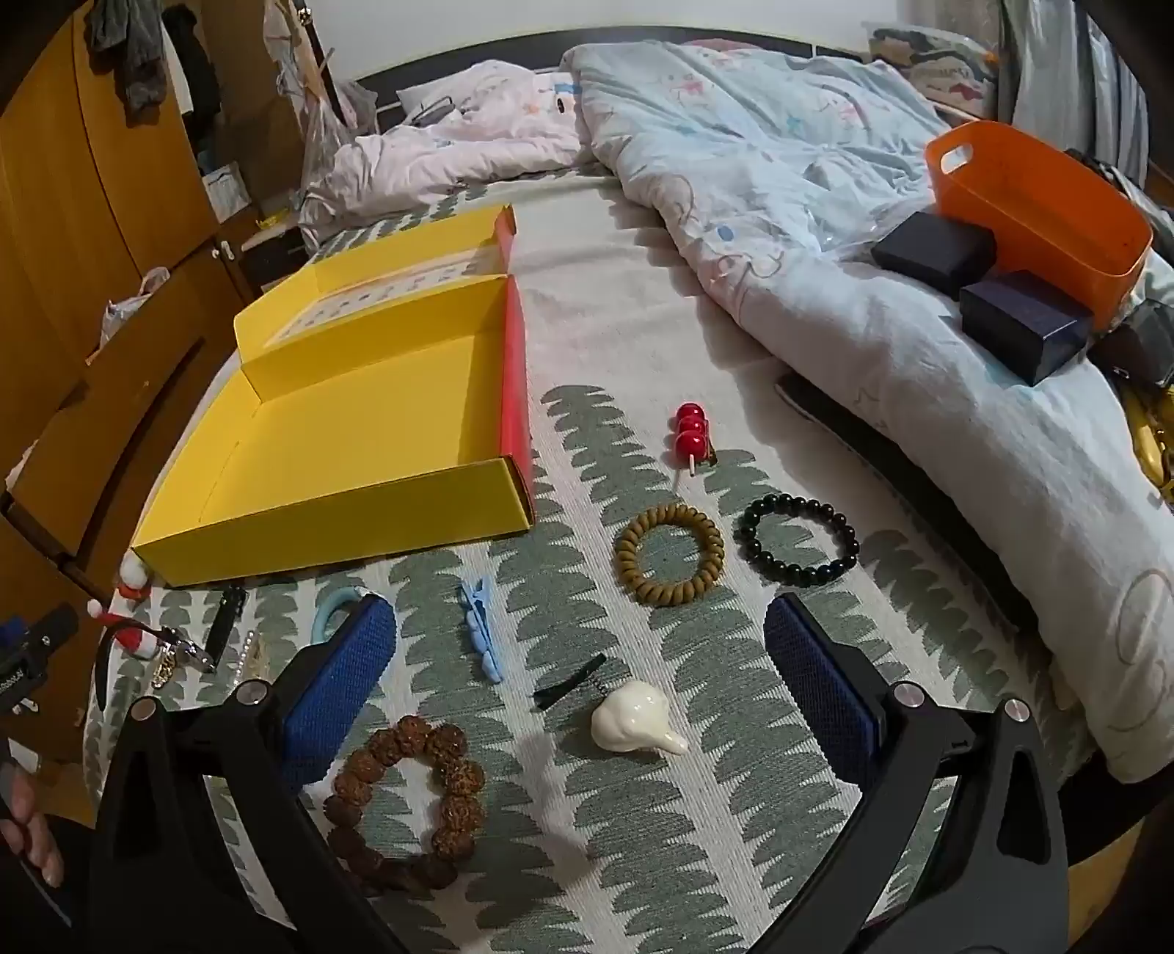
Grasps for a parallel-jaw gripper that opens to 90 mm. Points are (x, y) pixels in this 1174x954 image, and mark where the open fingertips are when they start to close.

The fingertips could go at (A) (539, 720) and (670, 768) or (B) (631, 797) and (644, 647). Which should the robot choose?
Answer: B

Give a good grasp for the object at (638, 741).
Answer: [[636, 778], [646, 666]]

